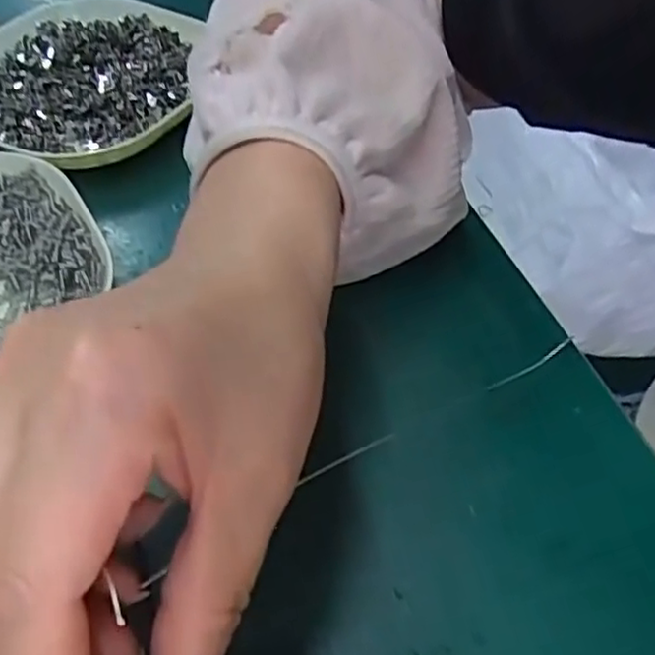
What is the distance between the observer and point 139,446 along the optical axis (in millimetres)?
135

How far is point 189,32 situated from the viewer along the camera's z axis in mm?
404

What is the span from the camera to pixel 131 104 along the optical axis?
0.37 metres

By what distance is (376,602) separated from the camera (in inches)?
8.56

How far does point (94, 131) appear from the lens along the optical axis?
1.183ft

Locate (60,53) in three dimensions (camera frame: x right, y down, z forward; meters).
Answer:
(-0.151, -0.155, 0.393)

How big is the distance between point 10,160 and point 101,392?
9.37 inches

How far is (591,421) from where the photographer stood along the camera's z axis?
0.845 feet

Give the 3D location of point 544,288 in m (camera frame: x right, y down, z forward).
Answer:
(0.200, -0.036, 0.650)

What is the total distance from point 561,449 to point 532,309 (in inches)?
2.52

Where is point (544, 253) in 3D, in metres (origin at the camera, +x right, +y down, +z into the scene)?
(0.205, -0.070, 0.668)

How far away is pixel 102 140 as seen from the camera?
0.36 meters

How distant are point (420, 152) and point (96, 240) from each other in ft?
0.45

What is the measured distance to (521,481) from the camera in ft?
0.81

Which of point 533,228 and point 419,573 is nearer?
point 419,573

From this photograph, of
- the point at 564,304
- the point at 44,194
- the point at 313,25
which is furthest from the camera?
the point at 564,304

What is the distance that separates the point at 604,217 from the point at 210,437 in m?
0.63

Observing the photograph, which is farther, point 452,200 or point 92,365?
point 452,200

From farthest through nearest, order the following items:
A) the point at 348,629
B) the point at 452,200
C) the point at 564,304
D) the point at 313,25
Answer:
the point at 564,304, the point at 452,200, the point at 313,25, the point at 348,629

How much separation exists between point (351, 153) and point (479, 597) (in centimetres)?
14.8

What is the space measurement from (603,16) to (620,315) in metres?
0.43

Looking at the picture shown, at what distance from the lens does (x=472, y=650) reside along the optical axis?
207mm

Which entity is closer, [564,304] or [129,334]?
[129,334]
